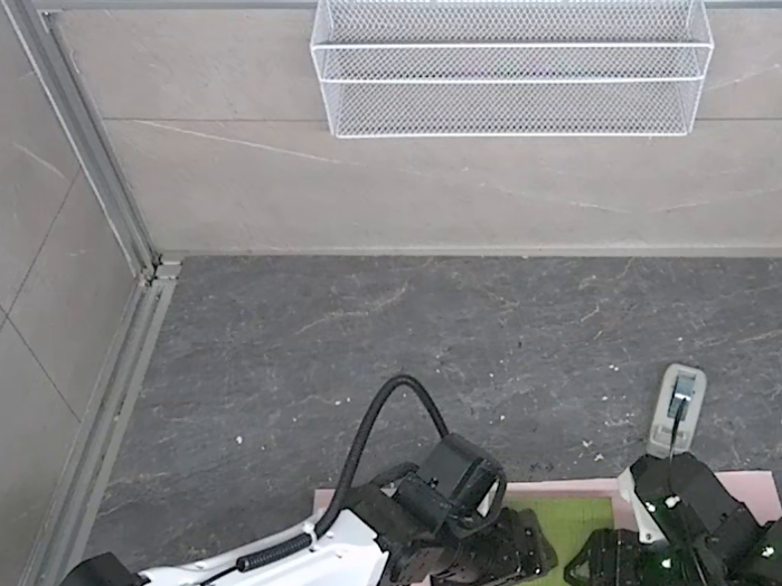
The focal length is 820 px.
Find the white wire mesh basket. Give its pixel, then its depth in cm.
(412, 72), 95.5 cm
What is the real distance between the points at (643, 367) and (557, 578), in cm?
37.1
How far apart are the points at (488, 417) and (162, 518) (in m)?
0.41
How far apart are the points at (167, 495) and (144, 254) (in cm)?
42.5
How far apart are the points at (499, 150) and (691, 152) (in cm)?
26.6
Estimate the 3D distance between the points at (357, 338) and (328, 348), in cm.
4.2
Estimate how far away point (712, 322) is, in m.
1.15
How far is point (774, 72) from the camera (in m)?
1.03
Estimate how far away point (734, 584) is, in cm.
63.7
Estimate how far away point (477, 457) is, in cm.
68.9
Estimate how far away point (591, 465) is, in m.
1.01
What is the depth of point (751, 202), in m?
1.20
